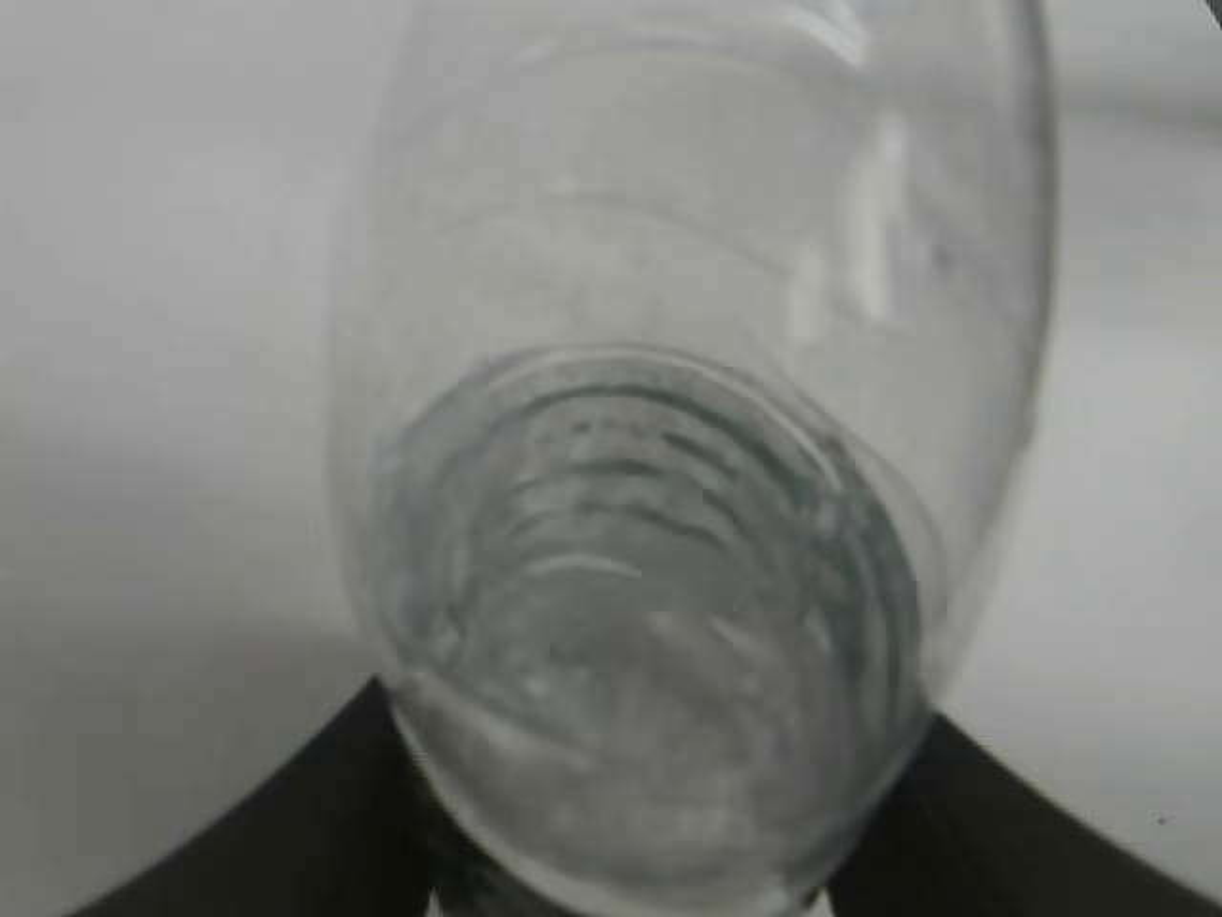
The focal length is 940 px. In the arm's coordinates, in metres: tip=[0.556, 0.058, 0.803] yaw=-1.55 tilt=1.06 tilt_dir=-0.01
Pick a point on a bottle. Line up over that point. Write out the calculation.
Bottle: pixel (667, 476)
Going straight down, the gripper lands at: (610, 814)
Offset right in the picture ≈ 0.012 m
Offset up in the picture ≈ 0.073 m
Picture right, in the arm's axes = (cos(yaw), sin(yaw)) = (cos(-1.55), sin(-1.55)) = (0.021, -1.000)
Picture up, in the arm's axes = (-sin(yaw), cos(yaw)) = (1.000, 0.021)
Move = offset right × picture right + offset up × picture up = 0.012 × (0.021, -1.000) + 0.073 × (1.000, 0.021) = (0.073, -0.010) m
Target = tip + move = (0.556, 0.058) + (0.073, -0.010) = (0.629, 0.048) m
Length of the move = √(0.073² + (-0.010)²) = 0.074 m
Lined up before moving (within 0.02 m)? 0.074 ≥ 0.02, so no
